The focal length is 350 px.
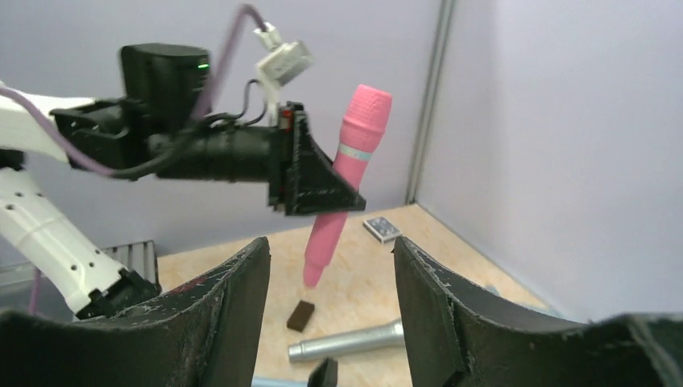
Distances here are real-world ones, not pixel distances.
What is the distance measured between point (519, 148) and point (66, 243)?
0.813 metres

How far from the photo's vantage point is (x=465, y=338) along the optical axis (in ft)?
0.227

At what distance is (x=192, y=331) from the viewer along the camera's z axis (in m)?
0.067

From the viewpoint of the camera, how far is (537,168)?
2.359ft

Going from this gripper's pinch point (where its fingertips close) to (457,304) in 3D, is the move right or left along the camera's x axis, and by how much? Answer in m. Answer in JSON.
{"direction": "right", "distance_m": 0.030}

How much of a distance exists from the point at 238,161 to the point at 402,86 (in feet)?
2.264

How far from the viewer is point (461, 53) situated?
0.844 meters

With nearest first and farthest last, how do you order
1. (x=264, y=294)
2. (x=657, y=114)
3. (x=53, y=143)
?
(x=264, y=294), (x=53, y=143), (x=657, y=114)

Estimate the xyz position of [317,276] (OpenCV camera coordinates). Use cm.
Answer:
(-2.6, 8.8, 38.0)

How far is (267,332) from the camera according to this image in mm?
601

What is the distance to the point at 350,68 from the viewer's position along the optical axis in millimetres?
813

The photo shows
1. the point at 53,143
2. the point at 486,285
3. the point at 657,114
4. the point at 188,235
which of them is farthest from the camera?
the point at 188,235

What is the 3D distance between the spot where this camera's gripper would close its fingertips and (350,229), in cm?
75.1

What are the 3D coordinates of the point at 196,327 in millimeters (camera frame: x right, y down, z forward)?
(-29, 26, 69)

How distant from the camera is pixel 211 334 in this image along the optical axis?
0.077 metres

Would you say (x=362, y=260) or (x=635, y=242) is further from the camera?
(x=362, y=260)

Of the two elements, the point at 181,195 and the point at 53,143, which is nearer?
the point at 53,143

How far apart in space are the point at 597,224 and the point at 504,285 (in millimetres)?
222

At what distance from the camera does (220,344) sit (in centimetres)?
8.3

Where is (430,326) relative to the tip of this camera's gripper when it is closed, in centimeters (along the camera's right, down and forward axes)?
(2.8, 1.5, -5.6)

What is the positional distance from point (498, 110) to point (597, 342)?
831 millimetres

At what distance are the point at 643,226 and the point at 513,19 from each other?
0.463 m

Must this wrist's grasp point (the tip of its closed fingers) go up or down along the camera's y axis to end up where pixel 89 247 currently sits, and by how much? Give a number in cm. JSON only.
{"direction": "down", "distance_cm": 4.9}

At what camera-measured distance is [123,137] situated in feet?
0.964

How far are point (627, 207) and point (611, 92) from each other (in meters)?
0.197

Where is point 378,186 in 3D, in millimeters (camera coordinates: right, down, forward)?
(109, -27, 1028)

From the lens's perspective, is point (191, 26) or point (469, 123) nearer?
point (191, 26)
